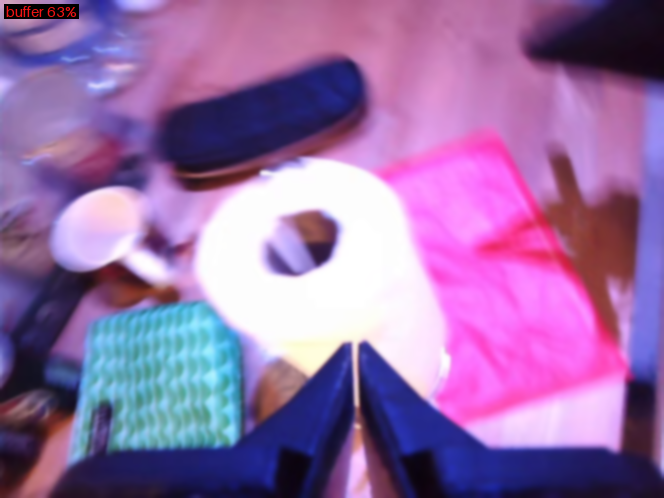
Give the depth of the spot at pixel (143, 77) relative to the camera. 60.2 centimeters
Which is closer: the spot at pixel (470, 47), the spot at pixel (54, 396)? the spot at pixel (54, 396)
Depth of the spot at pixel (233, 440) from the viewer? 37.0 centimeters
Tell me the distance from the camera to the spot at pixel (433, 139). 49.6 centimeters
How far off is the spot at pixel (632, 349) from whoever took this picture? 38.6 centimeters
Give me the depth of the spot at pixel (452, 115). 50.4 centimeters
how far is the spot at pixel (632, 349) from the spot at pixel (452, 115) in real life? 28.1 centimeters
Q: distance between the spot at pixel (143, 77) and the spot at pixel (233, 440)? 46.9 centimeters
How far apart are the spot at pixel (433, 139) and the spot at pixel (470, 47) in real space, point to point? 13.1 centimeters
